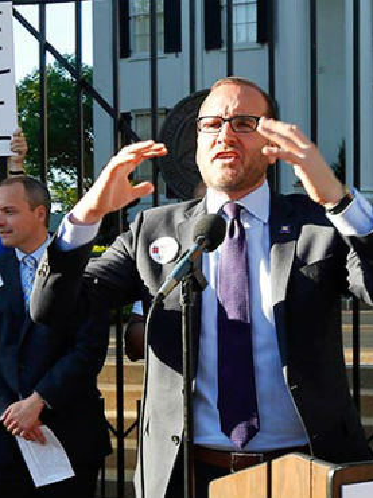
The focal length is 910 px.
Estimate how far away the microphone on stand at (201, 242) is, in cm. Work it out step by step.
Edge pixels: (211, 213), (160, 304)
Real span ≈ 23.7 cm
Apparent span = √((211 − 160)² + (304 − 213)²) = 104 px
Distance from the camera = focal length × real span / apparent span = 910 × 23.7 / 104 = 207.4 cm
